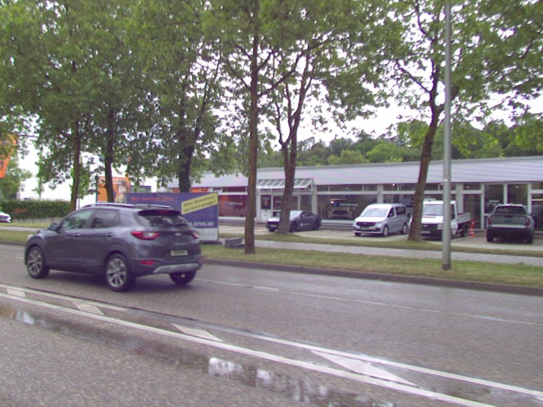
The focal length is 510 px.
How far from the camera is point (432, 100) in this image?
2145cm

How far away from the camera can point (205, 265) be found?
7878 millimetres

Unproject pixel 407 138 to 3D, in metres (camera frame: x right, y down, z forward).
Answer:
(6.01, -2.84, 23.56)

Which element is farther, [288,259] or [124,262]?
[288,259]

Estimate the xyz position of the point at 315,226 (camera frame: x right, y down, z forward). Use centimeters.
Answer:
(285, 148, 3477)

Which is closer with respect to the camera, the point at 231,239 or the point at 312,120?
the point at 231,239

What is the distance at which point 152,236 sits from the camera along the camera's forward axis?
8.07 m

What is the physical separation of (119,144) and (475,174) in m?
20.7

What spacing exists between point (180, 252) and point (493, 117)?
55.2 feet

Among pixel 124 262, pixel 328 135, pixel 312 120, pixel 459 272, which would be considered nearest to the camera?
pixel 124 262

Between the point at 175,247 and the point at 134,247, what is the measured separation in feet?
3.01

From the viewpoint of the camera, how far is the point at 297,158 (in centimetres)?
2209

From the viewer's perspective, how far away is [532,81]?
1650 centimetres

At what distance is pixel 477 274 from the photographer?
11.5 meters

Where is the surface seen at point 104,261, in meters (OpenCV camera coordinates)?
(-2.86, 0.97, 8.58)

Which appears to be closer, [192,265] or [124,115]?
[192,265]

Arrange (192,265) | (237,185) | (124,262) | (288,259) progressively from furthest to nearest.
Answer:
(237,185)
(288,259)
(124,262)
(192,265)

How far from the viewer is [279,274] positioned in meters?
12.4

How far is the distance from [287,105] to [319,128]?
15.0 feet

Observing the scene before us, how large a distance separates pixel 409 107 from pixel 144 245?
16029mm

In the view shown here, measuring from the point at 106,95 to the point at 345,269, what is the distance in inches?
407

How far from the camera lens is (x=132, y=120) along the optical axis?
2608 cm

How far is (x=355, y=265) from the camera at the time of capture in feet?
43.4
